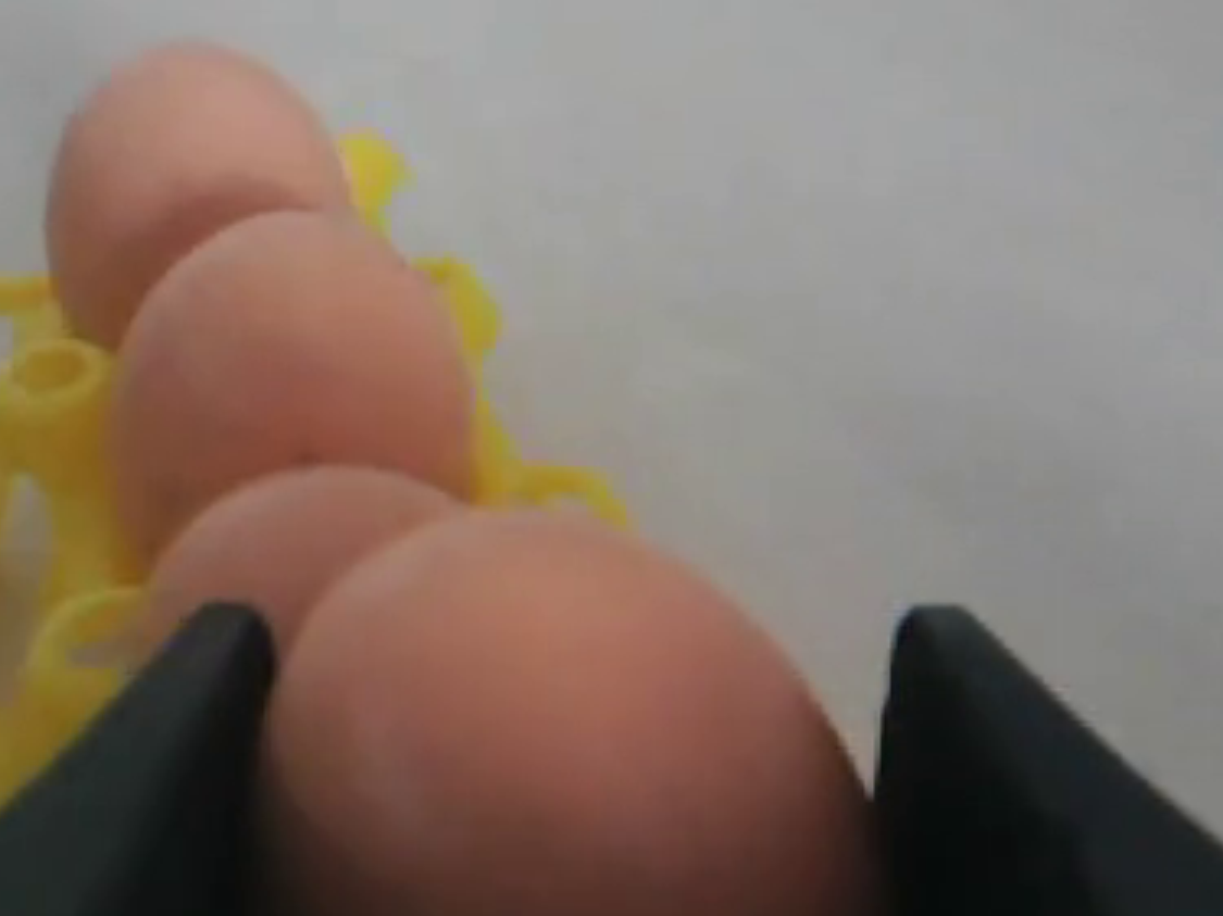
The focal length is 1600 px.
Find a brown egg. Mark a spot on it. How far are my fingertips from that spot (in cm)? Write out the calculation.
Where the fingertips would meet: at (588, 722), depth ≈ 12.0 cm
Brown egg: at (575, 875), depth ≈ 9.0 cm
Ahead = object depth - fingertip depth = 9.0 - 12.0 = -3.0 cm
Right of the fingertips ≈ -0.1 cm
Down from the fingertips ≈ 0.1 cm
Total distance = sqrt(ahead^2 + right^2 + down^2) = sqrt((-3.0)^2 + (-0.1)^2 + 0.1^2) = 3.0 cm
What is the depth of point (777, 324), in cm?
27.0
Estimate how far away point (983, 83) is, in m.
0.33
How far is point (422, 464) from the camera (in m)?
0.18
